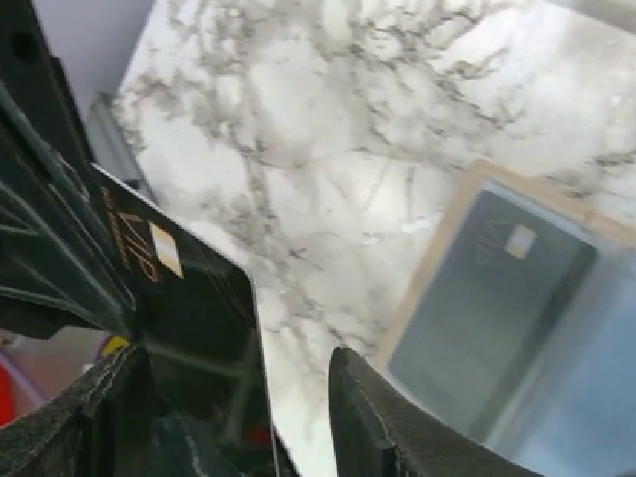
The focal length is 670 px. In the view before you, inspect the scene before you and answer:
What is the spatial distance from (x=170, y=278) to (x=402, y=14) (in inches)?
9.72

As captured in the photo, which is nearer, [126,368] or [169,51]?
[126,368]

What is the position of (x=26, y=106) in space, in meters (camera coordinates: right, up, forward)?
(-0.076, 0.034, 0.169)

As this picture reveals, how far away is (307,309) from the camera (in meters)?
0.353

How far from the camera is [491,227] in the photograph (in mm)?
266

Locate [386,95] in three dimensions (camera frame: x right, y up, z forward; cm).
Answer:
(3.3, 7.0, 33.9)

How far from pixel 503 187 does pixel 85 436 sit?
0.210 metres

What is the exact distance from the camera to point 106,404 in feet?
0.336

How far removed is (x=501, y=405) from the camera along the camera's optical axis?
243 mm

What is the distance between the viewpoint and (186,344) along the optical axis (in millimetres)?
149

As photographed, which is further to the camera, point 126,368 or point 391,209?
point 391,209

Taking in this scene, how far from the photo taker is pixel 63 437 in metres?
0.086

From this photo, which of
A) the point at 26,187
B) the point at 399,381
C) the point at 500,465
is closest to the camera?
the point at 500,465

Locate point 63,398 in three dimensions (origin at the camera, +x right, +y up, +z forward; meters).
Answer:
(-0.041, -0.026, 0.103)

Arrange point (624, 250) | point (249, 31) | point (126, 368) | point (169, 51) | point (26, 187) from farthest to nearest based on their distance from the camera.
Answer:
point (169, 51) > point (249, 31) > point (624, 250) > point (26, 187) > point (126, 368)

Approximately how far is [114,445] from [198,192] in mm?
380

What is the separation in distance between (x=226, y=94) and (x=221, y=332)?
1.184 ft

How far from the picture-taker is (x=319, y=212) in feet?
1.188

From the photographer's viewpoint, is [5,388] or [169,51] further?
[5,388]

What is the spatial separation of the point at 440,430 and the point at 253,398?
0.056 meters

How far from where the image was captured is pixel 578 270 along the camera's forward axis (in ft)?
0.770

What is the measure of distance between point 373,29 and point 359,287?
0.450ft

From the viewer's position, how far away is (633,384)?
0.213 meters
